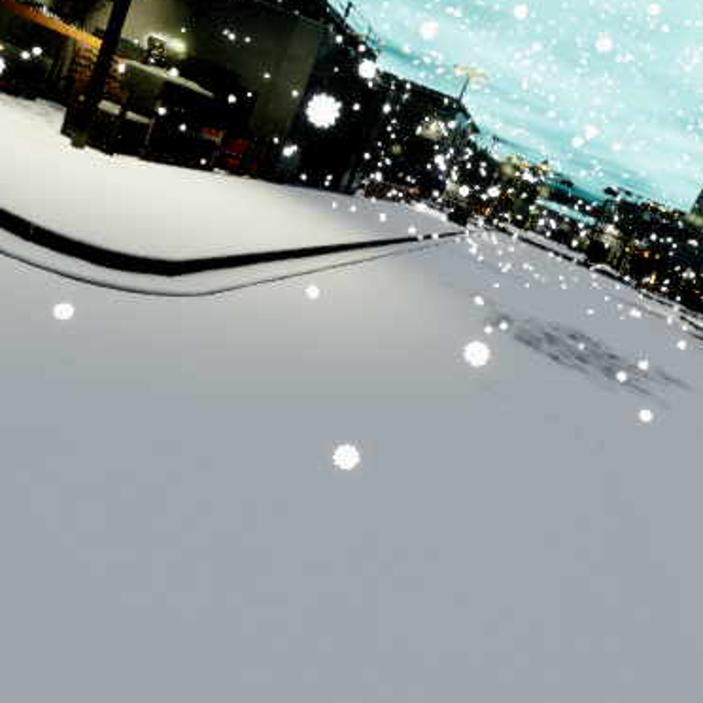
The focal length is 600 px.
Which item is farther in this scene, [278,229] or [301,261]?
[278,229]

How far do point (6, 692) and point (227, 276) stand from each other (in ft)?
18.7

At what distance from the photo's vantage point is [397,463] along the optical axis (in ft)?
15.7

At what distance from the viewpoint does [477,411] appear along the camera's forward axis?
6.60m

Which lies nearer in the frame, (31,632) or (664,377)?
(31,632)

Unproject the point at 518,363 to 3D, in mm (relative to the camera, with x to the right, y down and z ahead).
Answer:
(2669, 160, 9420)

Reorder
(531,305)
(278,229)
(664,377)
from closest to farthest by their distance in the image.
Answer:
1. (278,229)
2. (664,377)
3. (531,305)

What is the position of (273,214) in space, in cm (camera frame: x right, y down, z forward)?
(-158, -289, 1246)

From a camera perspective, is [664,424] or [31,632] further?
[664,424]

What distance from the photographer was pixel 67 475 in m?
3.35

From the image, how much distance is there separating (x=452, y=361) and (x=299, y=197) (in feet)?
35.5

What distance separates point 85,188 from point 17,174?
866 millimetres

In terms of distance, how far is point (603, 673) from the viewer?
3.40m

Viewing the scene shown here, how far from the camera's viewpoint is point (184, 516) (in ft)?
11.1

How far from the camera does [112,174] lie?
9.91 m

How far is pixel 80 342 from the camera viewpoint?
4.76 metres

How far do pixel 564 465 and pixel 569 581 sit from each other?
209 cm

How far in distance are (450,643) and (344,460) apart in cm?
105

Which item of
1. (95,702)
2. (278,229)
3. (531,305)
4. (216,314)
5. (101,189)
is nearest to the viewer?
(95,702)

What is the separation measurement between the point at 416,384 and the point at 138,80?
9.71 metres

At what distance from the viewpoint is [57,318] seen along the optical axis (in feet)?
16.5

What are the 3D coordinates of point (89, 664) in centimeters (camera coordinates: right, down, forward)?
(-93, 111, 247)

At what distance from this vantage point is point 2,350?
4.27m
